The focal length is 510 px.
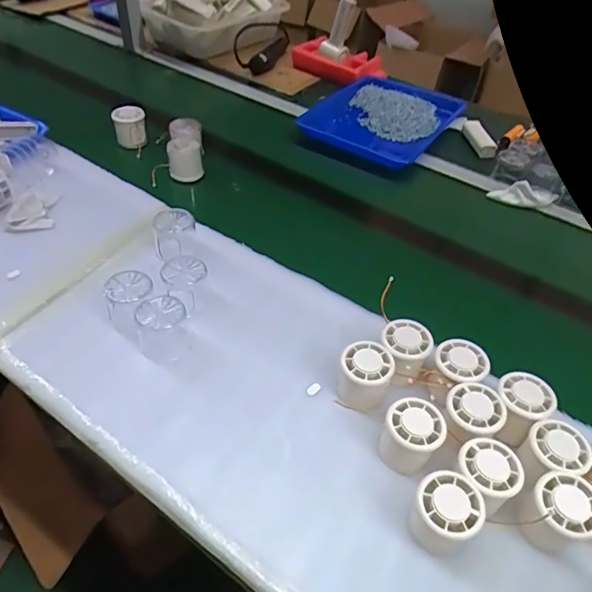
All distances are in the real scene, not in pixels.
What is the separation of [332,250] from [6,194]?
553 millimetres

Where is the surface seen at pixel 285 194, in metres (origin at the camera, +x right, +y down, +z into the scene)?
(-0.020, -0.186, 0.933)

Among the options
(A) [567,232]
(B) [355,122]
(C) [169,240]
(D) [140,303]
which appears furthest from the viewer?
(A) [567,232]

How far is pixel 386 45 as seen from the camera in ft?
8.618

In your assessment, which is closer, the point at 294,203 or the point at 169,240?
the point at 169,240

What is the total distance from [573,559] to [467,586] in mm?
103

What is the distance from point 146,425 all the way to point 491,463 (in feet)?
1.179

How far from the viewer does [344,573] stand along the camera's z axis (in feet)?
1.446

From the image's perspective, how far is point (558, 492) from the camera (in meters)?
0.440

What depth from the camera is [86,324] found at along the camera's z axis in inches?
25.08

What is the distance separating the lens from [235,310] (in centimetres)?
65.4

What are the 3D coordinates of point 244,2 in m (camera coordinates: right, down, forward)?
(-0.137, -0.786, 1.361)

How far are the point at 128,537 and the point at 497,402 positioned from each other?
739mm

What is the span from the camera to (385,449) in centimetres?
51.9

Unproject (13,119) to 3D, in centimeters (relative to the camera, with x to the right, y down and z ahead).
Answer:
(-52.3, -32.7, 94.1)

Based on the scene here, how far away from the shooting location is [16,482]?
0.952m

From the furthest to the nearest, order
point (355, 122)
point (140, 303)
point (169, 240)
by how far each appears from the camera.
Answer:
point (355, 122) → point (169, 240) → point (140, 303)

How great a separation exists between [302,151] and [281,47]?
18.08 inches

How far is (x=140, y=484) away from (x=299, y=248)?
60.1 cm

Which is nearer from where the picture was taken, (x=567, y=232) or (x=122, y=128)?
(x=122, y=128)

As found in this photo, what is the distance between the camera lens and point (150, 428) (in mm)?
563

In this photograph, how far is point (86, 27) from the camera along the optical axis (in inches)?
58.77

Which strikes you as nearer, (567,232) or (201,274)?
(201,274)
